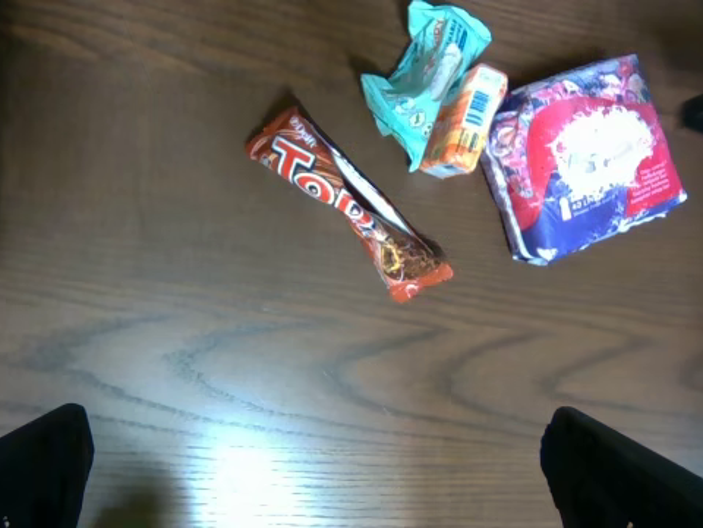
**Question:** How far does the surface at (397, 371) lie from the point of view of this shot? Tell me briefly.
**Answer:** 38.7 centimetres.

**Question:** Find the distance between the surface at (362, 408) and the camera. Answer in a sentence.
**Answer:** I'd say 38.1 centimetres.

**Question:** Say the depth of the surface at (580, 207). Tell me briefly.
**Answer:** Roughly 36.8 centimetres.

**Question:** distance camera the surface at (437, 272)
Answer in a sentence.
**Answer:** I'd estimate 36.8 centimetres.

